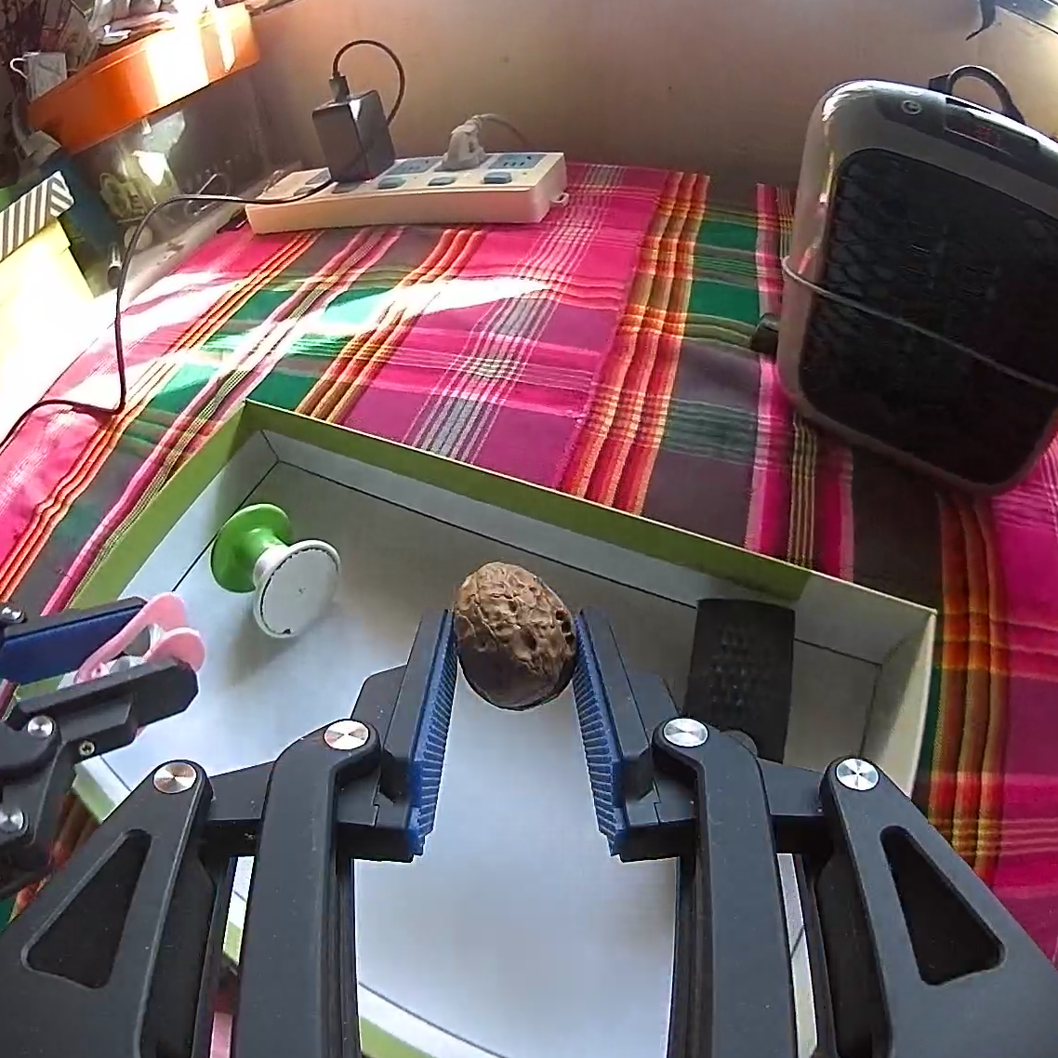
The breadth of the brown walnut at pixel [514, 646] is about 2 cm.
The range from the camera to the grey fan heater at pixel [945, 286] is 13 cm.
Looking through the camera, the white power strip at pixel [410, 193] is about 35 cm away.
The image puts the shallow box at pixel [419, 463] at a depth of 17 cm.
